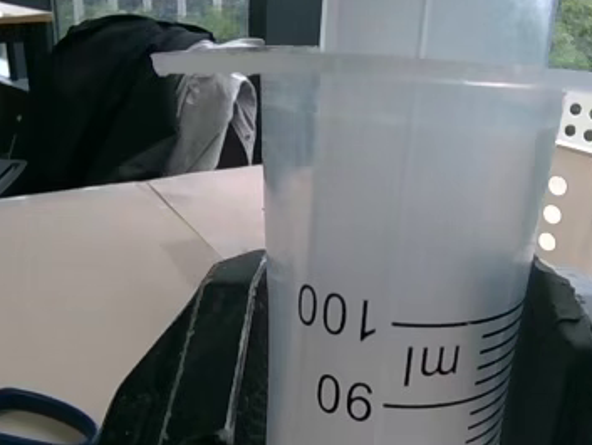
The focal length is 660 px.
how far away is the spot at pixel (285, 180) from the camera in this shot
3.2 inches or so.

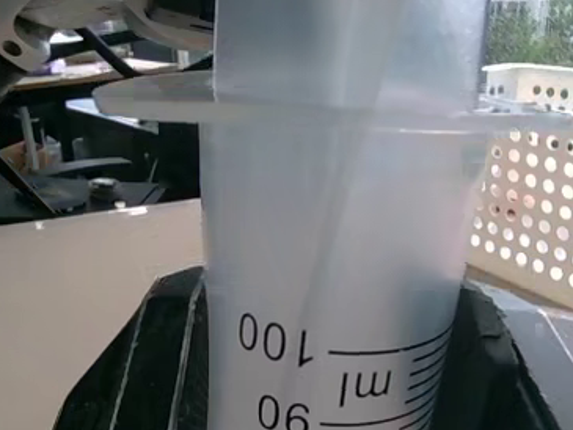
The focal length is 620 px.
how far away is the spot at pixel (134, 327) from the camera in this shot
3.1 inches or so.

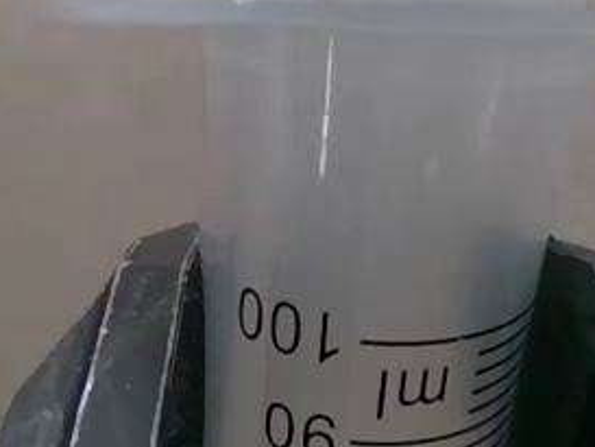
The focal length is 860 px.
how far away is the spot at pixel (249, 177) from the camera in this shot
3.0 inches or so.

